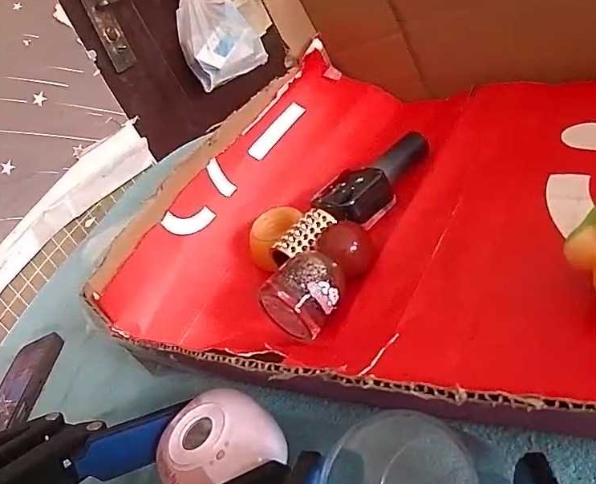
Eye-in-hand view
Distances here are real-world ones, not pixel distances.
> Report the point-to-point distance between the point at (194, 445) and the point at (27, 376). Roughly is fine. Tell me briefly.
approx 0.28 m
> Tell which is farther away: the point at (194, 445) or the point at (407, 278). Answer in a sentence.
It would be the point at (407, 278).
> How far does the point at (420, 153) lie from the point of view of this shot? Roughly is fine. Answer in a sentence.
It's roughly 0.27 m from the lens.
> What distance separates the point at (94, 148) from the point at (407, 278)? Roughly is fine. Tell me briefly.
About 0.87 m apart.
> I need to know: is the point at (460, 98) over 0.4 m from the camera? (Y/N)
N
